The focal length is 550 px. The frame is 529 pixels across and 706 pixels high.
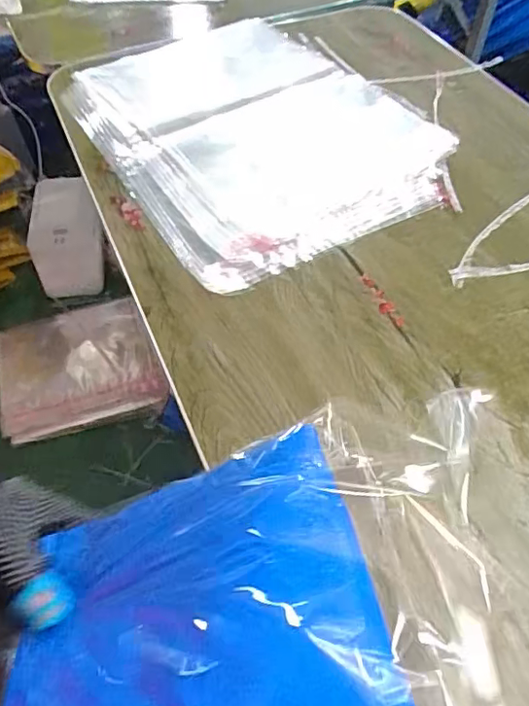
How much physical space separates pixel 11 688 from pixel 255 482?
146mm

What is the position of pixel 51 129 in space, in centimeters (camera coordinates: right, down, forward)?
(-45.9, -47.9, 114.0)

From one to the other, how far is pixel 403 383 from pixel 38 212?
0.809 meters

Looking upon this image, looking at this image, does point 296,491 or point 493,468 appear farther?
point 493,468

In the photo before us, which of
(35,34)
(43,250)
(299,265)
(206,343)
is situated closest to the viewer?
(206,343)

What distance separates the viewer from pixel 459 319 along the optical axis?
529 mm

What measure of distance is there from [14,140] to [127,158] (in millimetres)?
606

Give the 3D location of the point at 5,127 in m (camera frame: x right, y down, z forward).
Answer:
(-0.533, -0.463, 1.089)

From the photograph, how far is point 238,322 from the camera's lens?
51.3 centimetres

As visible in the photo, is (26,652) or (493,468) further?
(493,468)

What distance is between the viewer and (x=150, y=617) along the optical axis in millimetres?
274

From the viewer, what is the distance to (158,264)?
544mm

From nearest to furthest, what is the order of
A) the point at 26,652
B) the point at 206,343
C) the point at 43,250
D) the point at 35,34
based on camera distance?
the point at 26,652 → the point at 206,343 → the point at 35,34 → the point at 43,250

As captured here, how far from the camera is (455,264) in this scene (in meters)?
0.559

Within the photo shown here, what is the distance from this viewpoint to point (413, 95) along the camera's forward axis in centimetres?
76.7

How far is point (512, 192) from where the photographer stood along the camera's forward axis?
0.646 m

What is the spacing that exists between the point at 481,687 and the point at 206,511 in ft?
0.551

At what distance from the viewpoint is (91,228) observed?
3.268 ft

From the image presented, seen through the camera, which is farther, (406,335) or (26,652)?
(406,335)

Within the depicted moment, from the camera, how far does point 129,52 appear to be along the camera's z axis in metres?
0.800

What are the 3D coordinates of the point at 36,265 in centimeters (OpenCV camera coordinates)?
(-43.9, -16.8, 103.9)

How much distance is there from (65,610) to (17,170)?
85.8 cm

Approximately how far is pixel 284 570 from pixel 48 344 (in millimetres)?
859
